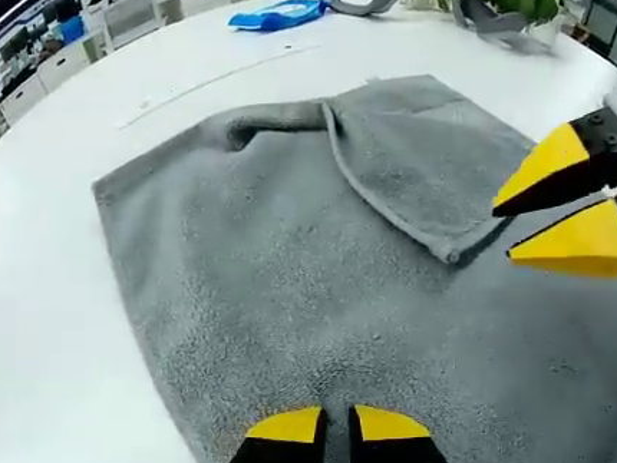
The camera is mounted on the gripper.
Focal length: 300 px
[INFO] distance camera to the grey towel seen at 330,281: 0.146 meters.
[INFO] deeper object, the blue packet seen at 279,16 vs the spot at 247,122: The blue packet seen at 279,16.
[INFO] the spot at 303,126 distance to camera: 0.215 meters.
[INFO] the grey towel seen at 330,281–the spot at 528,46 distance: 0.758 meters.
[INFO] Euclidean distance the spot at 158,301 to the blue packet seen at 279,16: 0.489 meters.
[INFO] more distant: the spot at 158,301 or the spot at 515,62: The spot at 515,62.
[INFO] the spot at 271,347 z-depth: 0.128 meters.
[INFO] closer to camera (the spot at 535,217 vs the spot at 528,46): The spot at 535,217.
